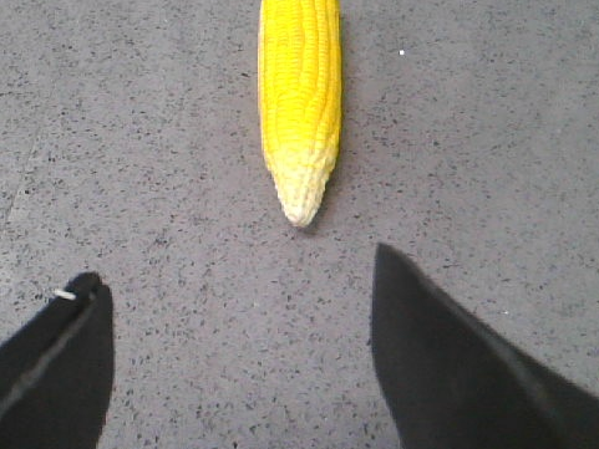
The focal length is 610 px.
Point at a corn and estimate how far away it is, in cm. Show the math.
Location: (300, 10)
Opposite edges: (259, 98), (340, 98)
Span in the image = 340 - 259 = 81 px
True span ≈ 4.4 cm
Distance = focal length · true span / span in the image = 610 · 4.4 / 81 = 33.1 cm
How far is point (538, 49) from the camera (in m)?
0.409
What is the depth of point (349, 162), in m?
0.349
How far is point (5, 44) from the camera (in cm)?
42.3
